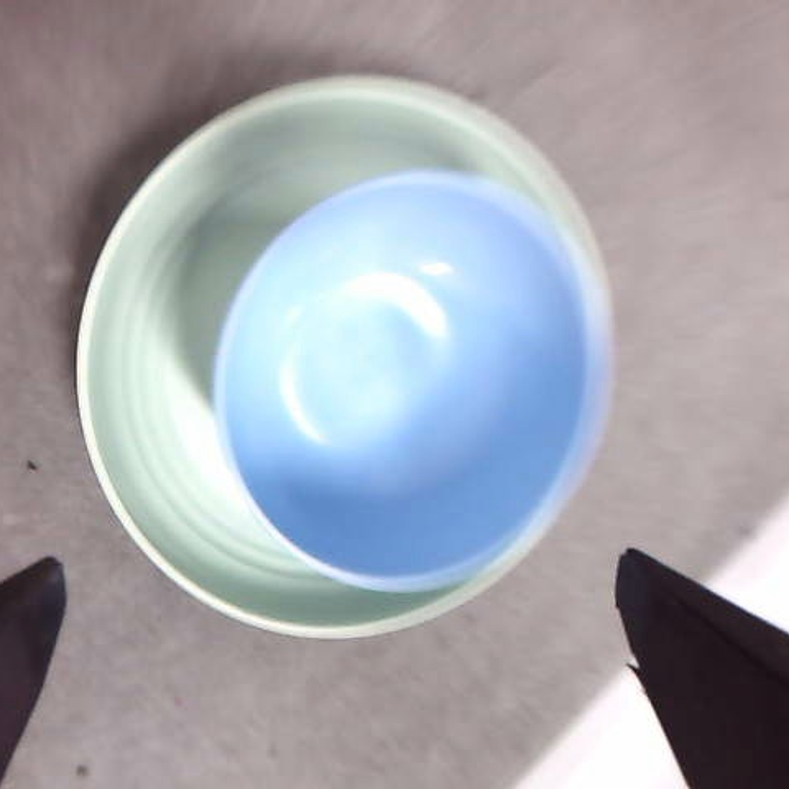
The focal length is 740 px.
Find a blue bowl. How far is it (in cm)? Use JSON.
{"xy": [415, 360], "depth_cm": 29.6}
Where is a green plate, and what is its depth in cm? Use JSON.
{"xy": [304, 140], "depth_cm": 26.8}
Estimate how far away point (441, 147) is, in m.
0.280
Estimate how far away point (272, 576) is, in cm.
29.1
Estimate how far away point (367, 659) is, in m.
0.320
